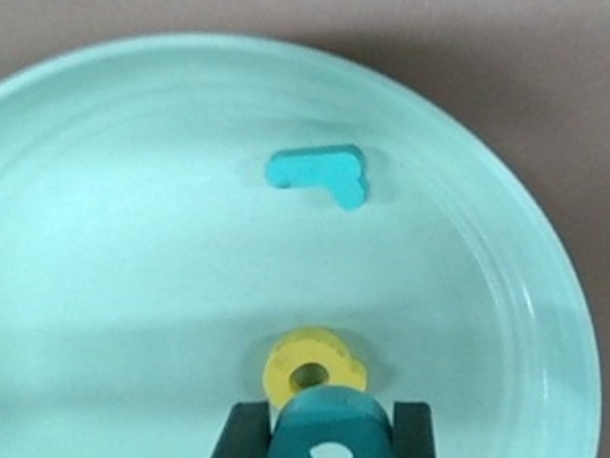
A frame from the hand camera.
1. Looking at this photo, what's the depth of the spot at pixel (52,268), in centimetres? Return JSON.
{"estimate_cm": 22.6}
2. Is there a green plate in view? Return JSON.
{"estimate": true}
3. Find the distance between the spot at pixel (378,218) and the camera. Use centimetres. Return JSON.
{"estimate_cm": 21.3}
